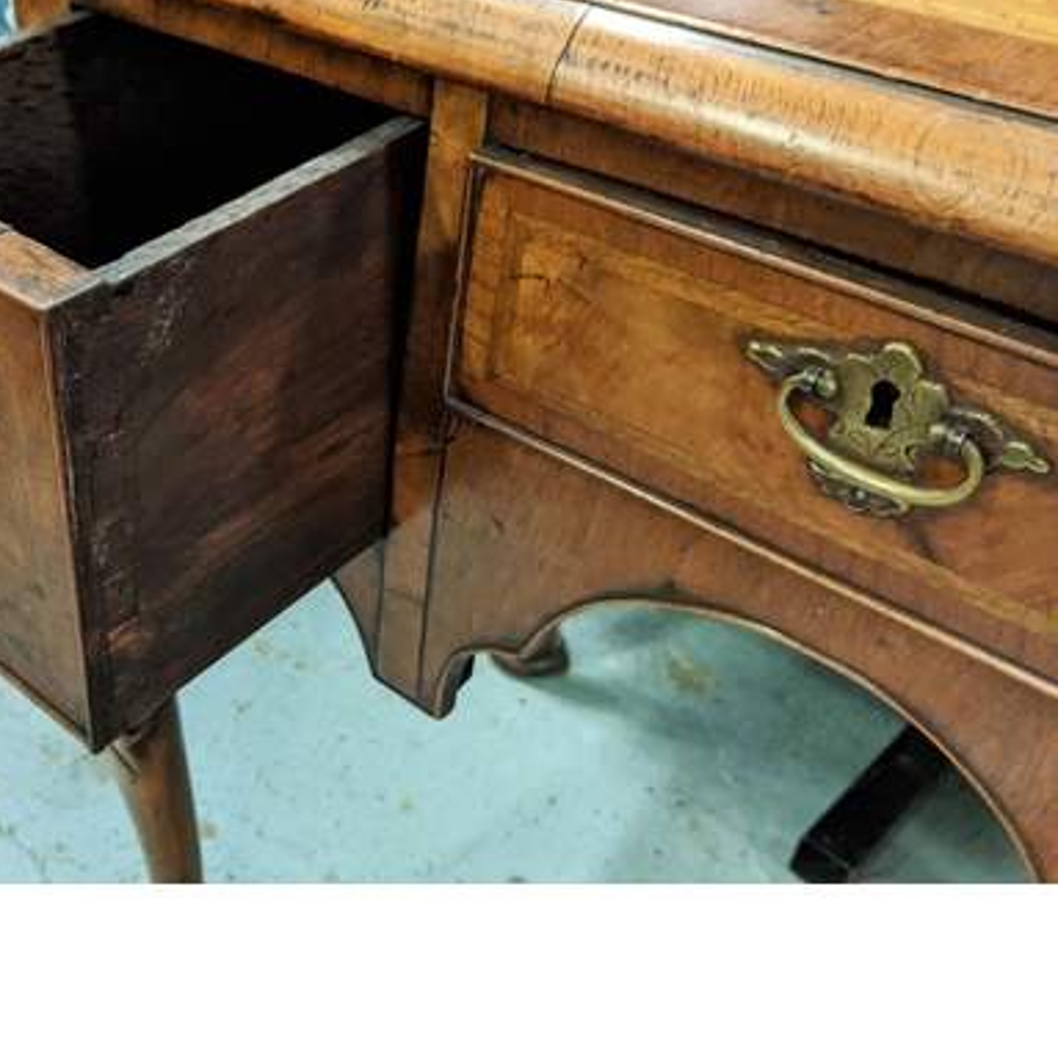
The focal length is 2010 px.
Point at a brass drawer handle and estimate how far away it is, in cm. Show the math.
Location: (885, 426)
Edges: (747, 354), (1040, 473)
Apparent span = sqrt((1040 - 747)**2 + (473 - 354)**2) = 316 px
Actual span ~ 11.3 cm
Depth = focal length * actual span / apparent span = 2010 * 11.3 / 316 = 71.9 cm
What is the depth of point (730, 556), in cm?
80.2
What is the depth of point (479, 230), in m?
0.796
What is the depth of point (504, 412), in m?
0.835
